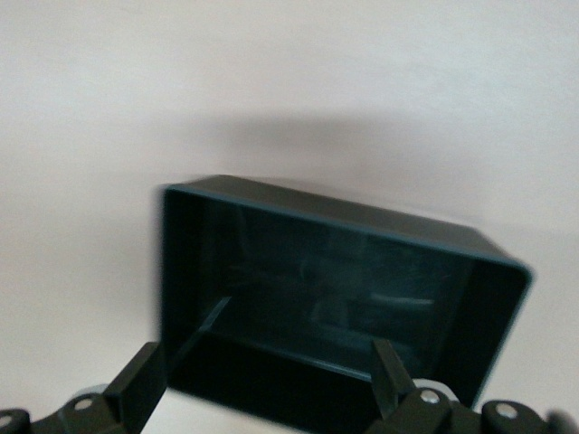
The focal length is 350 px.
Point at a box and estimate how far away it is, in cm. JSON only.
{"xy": [284, 279], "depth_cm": 41.7}
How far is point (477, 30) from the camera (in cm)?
31.2
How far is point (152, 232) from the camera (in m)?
0.456
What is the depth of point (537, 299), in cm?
37.4
